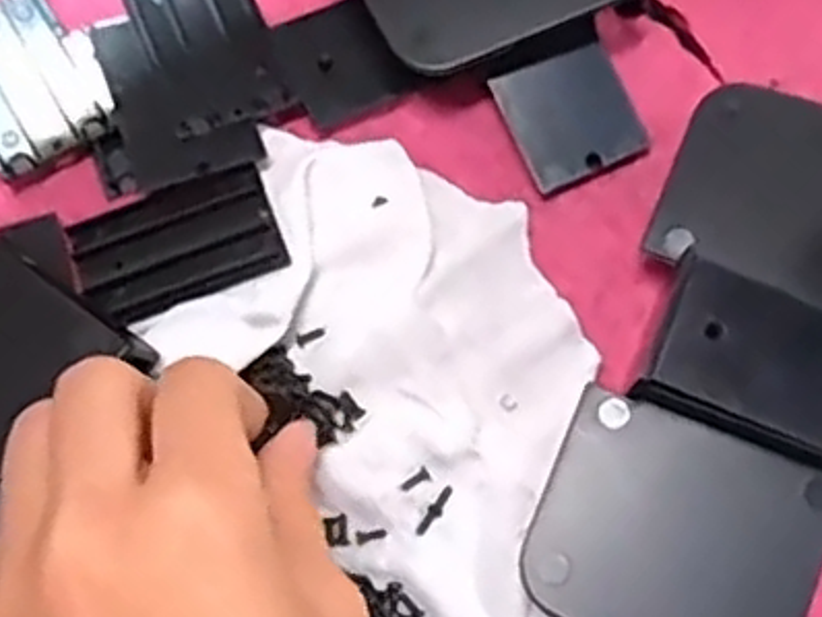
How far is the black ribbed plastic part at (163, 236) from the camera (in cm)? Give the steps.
Endpoints: (77, 286), (273, 209)
True span ≈ 5.8 cm
Span in the image = √((273 - 77)² + (286 - 209)²) = 211 px
Focal length ≈ 1170 px
Distance = focal length × true span / span in the image = 1170 × 5.8 / 211 = 32.2 cm
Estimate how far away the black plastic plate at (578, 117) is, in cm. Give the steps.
Endpoints: (536, 55), (597, 177)
True span ≈ 3.9 cm
Span in the image = √((597 - 536)² + (177 - 55)²) = 136 px
Distance = focal length × true span / span in the image = 1170 × 3.9 / 136 = 33.6 cm
